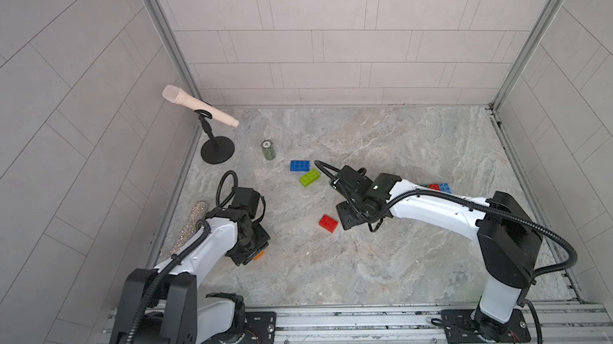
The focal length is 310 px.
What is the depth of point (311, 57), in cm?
108.4
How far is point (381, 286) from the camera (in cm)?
80.3
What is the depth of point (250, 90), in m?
1.199
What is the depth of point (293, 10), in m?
0.948
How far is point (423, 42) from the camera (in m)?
1.035
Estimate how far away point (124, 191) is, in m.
0.806
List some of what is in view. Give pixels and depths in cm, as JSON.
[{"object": "green battery cell", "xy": [267, 146], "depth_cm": 101.1}, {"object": "beige microphone", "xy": [175, 94], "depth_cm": 84.3}, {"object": "aluminium rail frame", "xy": [309, 339], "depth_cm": 72.4}, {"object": "black microphone stand", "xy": [217, 150], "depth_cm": 105.7}]
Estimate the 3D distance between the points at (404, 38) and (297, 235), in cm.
71.1
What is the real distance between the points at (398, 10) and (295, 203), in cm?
67.0
